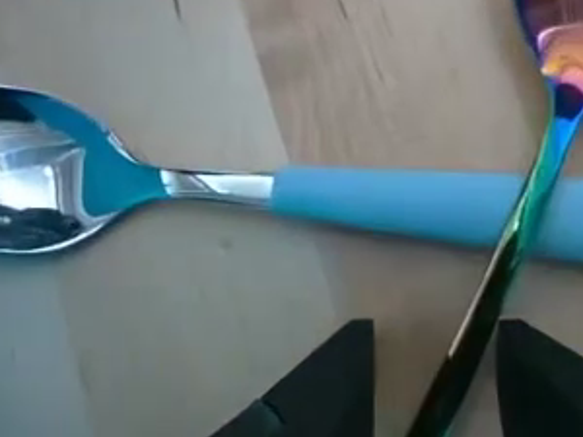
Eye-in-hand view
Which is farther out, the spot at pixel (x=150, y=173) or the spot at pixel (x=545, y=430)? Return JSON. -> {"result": "spot at pixel (x=150, y=173)"}
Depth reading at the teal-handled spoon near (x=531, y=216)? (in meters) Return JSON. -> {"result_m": 0.094}
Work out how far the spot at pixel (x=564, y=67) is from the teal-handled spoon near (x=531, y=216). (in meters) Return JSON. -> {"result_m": 0.025}
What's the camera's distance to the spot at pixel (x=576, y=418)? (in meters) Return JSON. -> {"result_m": 0.067}
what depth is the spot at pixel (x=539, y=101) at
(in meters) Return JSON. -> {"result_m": 0.103}
